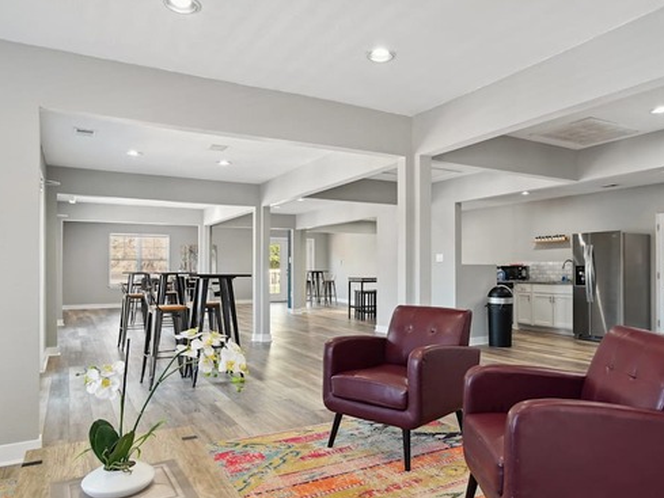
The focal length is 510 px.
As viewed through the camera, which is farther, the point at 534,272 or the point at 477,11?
the point at 534,272

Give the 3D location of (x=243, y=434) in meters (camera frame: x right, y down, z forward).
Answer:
(-0.58, 1.24, 3.47)

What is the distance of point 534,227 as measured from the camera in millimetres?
9026

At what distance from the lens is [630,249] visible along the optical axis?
711 cm

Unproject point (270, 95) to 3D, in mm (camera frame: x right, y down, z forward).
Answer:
(-464, -1183, 3996)

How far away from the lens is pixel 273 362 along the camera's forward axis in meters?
6.05

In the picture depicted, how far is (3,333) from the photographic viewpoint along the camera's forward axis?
3181 millimetres

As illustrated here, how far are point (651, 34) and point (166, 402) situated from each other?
14.2 ft

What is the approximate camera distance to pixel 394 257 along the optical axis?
860cm

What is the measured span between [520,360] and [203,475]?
4959 mm

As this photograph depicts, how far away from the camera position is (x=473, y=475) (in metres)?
2.13

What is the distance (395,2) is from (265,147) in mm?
3205

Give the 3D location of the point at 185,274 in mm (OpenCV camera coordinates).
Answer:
(-1813, 320, 6552)

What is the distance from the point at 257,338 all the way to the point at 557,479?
6420mm

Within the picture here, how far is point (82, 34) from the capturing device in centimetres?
314

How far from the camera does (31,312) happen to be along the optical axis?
3258 mm

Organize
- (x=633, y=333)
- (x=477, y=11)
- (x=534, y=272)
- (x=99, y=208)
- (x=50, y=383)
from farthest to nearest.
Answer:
(x=99, y=208) → (x=534, y=272) → (x=50, y=383) → (x=477, y=11) → (x=633, y=333)

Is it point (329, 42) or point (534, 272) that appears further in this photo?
point (534, 272)

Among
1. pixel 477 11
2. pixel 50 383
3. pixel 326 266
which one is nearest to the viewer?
pixel 477 11

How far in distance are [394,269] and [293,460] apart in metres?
5.86

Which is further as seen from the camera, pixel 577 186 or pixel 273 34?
pixel 577 186

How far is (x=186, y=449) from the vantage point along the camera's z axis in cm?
199

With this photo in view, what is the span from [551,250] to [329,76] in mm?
6469
